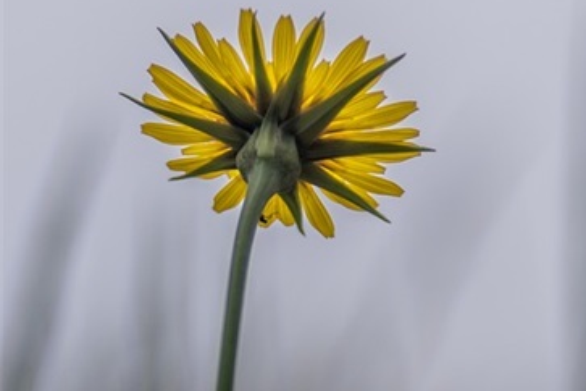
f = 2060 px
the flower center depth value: 12.2 in
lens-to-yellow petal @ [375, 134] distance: 12.5 in
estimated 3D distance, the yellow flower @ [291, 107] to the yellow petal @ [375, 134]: 0.6 in
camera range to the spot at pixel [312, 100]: 12.8 in
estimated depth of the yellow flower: 12.8 in
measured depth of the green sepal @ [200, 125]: 12.3 in
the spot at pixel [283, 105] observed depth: 12.8 in
